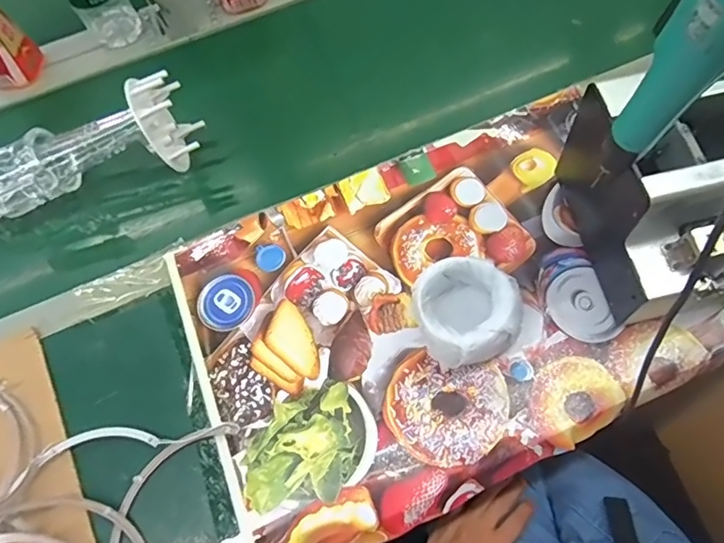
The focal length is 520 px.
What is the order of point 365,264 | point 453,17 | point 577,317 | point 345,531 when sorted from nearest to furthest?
point 345,531, point 577,317, point 365,264, point 453,17

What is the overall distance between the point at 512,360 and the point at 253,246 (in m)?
0.295

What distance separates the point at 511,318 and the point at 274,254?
0.259 meters

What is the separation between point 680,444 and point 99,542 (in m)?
0.670

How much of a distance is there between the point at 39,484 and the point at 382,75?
65.6 cm

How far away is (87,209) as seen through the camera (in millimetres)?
677

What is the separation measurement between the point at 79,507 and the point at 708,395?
708 millimetres

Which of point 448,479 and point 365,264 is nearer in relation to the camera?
point 448,479

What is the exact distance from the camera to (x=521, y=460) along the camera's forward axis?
0.461 meters

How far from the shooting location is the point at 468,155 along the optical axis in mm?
581

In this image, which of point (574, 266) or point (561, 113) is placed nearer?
point (574, 266)

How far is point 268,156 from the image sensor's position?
32.85 inches

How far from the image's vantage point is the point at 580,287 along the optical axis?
1.660ft

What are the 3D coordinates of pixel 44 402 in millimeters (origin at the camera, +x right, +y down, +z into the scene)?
(-305, 127, 531)

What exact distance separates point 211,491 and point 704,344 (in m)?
0.476

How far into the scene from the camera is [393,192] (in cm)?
57.8

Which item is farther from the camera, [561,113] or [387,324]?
[561,113]

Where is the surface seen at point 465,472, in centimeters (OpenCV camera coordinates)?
(9.3, 17.8, 45.5)

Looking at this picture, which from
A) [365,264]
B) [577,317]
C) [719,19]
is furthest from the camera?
[365,264]

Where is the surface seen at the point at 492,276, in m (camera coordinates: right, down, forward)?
(0.118, 0.005, 0.461)

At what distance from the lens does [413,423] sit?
475 mm

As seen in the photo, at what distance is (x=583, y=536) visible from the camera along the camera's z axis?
53.7 centimetres

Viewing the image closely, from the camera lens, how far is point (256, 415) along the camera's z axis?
0.499m
